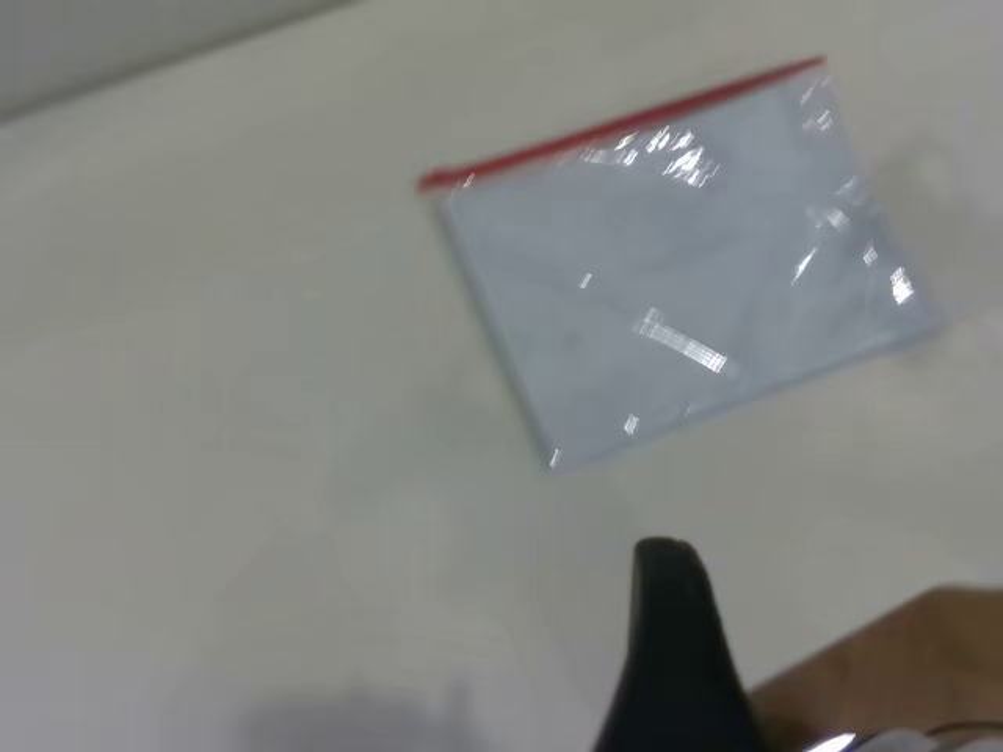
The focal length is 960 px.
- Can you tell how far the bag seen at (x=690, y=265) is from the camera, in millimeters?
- 550 millimeters.
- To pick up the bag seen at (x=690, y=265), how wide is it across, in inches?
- 9.8 inches.
